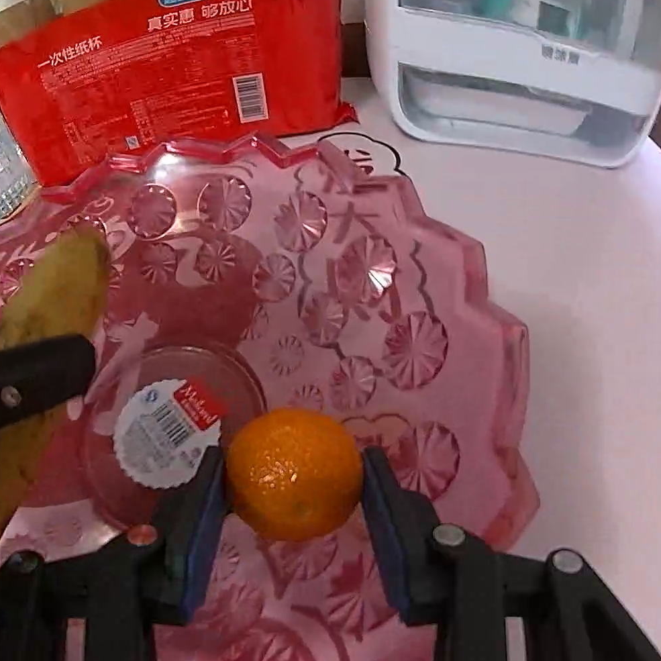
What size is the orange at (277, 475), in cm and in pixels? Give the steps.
True size ≈ 3.7 cm
Endpoints: (226, 475), (362, 475)
Size in the image = 362 − 226 = 136 px
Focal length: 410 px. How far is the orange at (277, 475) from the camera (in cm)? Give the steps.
Depth = focal length × true size ÷ size in the image = 410 × 3.7 ÷ 136 = 11.2 cm
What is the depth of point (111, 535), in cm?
15.7
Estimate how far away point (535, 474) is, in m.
0.156
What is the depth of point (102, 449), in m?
0.181
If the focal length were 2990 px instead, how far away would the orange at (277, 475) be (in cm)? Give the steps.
Depth = focal length × true size ÷ size in the image = 2990 × 3.7 ÷ 136 = 81.3 cm
